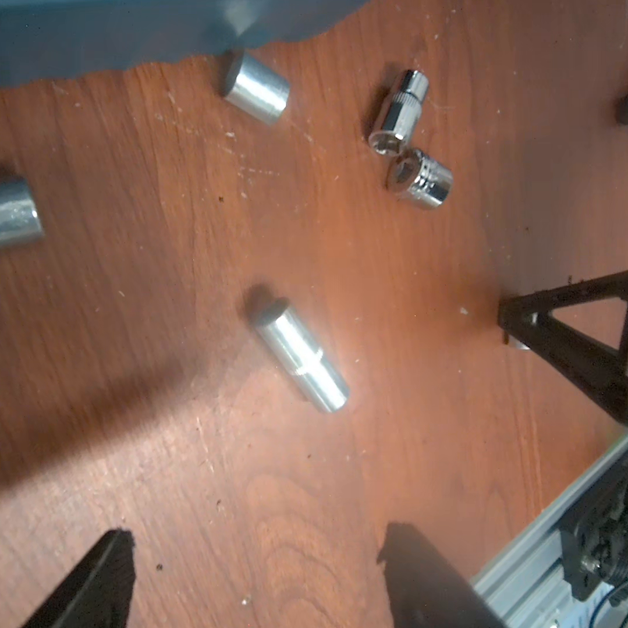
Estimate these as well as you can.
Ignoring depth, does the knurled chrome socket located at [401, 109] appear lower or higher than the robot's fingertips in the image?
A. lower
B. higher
B
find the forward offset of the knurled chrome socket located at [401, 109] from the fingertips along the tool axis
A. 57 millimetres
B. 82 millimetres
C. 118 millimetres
C
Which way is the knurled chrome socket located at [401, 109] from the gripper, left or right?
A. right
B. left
A
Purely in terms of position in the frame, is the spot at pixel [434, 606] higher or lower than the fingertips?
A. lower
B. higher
A
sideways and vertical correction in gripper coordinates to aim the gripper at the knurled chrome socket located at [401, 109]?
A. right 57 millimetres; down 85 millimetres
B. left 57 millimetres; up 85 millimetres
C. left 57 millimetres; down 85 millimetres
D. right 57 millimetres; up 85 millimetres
D
